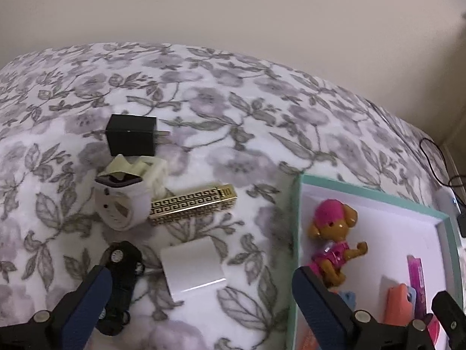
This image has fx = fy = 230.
Knock the white plug adapter into the white cube charger: which way does the white cube charger go on camera, left or right? -> right
In a top-to-bottom list of what's in the photo, would the gold patterned bar be placed ahead of the black charger block at pixel (131,135)? -> no
Reading the picture upward from its lower edge, which comes last, the white cube charger or the black charger block at pixel (131,135)? -> the black charger block
